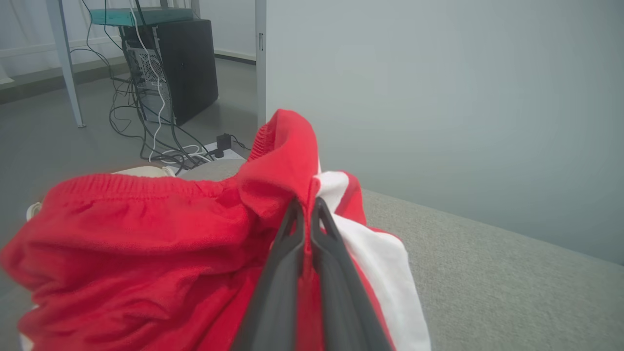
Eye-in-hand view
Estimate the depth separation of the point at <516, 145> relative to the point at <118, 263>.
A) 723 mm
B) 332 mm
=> B)
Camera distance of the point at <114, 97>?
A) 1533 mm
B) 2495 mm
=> A)
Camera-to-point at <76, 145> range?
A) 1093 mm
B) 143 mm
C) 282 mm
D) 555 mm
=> A)
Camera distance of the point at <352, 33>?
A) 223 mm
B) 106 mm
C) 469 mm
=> C)
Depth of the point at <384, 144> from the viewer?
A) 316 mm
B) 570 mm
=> B)
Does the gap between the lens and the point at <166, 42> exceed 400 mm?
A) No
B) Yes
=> B)
